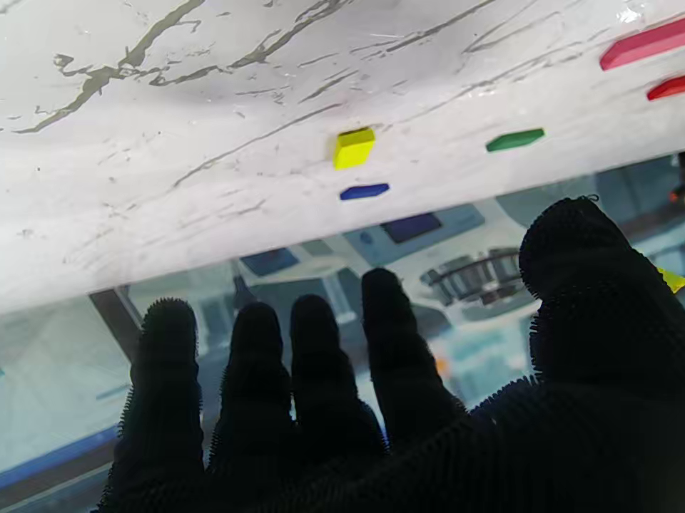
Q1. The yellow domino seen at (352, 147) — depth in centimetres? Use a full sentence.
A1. The distance from the camera to the yellow domino seen at (352, 147) comes out to 19.9 centimetres.

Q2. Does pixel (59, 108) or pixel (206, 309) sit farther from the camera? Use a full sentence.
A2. Given pixel (59, 108) and pixel (206, 309), the farther one from the lens is pixel (206, 309).

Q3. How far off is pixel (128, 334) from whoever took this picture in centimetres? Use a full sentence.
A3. Pixel (128, 334) appears at a camera distance of 61.3 centimetres.

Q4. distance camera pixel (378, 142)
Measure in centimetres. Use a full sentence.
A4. Measured from the camera, pixel (378, 142) is 21.5 centimetres away.

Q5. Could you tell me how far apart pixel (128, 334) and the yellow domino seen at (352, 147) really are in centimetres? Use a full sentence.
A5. In the real scene, pixel (128, 334) and the yellow domino seen at (352, 147) are separated by 56.0 centimetres, point to point.

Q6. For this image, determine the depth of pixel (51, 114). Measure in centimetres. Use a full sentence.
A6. Pixel (51, 114) is at a depth of 11.9 centimetres.

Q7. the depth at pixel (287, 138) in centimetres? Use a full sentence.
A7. Pixel (287, 138) sits 17.9 centimetres from the camera.

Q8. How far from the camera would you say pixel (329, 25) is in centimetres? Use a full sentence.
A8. From the viewpoint of this photo, pixel (329, 25) is 11.4 centimetres away.

